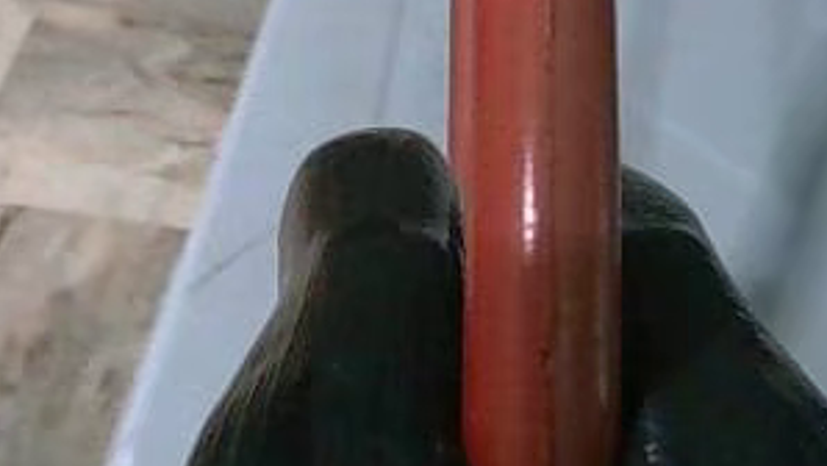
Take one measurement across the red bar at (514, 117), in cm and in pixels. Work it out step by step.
Physical size ≈ 1.1 cm
Edge pixels: (448, 117), (617, 119)
Size in pixels = sqrt((617 - 448)^2 + (119 - 117)^2) = 169 px
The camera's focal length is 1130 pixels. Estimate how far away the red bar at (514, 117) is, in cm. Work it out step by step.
Distance from the camera = focal length * physical size / size in pixels = 1130 * 1.1 / 169 = 7.4 cm
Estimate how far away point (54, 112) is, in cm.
125.2
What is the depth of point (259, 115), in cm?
24.0
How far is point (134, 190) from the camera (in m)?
1.182
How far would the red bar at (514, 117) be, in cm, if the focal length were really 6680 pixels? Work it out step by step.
Distance from the camera = focal length * physical size / size in pixels = 6680 * 1.1 / 169 = 43.5 cm
